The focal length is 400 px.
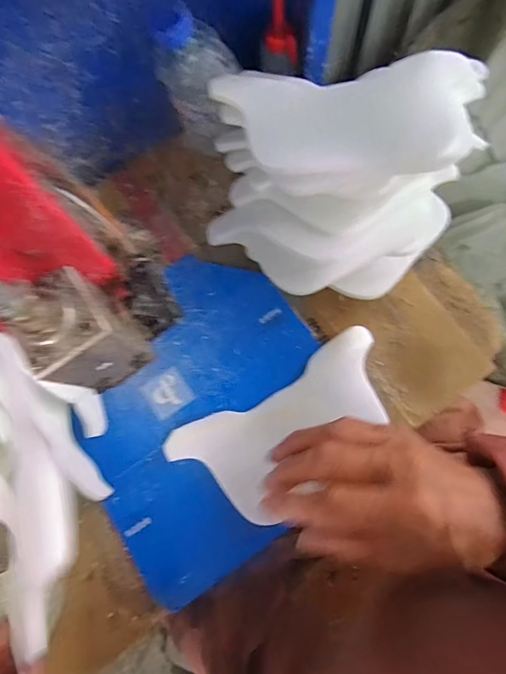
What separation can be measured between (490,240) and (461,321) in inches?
18.64

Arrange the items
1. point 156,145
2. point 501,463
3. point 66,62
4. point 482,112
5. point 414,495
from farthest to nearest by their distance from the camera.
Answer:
point 482,112 > point 156,145 > point 66,62 > point 501,463 > point 414,495

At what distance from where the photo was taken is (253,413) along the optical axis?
449 millimetres

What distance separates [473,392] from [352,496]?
3.155 feet

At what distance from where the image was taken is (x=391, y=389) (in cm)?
45.7

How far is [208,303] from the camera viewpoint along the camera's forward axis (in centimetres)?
47.8

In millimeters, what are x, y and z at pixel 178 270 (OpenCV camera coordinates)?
(-91, -81, 492)

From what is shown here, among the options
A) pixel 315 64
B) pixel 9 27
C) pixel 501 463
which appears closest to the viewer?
pixel 501 463

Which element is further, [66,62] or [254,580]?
[254,580]

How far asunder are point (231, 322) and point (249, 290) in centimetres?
4.5

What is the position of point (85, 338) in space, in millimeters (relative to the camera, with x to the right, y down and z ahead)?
(-66, 1, 158)

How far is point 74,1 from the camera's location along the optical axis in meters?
0.36

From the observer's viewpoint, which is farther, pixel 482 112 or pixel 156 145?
pixel 482 112

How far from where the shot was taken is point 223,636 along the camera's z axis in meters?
0.45

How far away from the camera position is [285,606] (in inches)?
16.68

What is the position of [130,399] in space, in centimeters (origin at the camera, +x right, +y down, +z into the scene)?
(-14.0, 7.2, 45.6)

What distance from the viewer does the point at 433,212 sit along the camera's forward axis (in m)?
0.46

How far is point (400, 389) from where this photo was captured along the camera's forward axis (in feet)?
1.50

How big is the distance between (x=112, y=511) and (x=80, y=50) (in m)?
0.47

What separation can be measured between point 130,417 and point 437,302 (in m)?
0.39

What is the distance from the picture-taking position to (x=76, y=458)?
42.8 centimetres

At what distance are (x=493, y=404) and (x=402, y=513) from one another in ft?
3.16

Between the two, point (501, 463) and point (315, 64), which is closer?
point (501, 463)
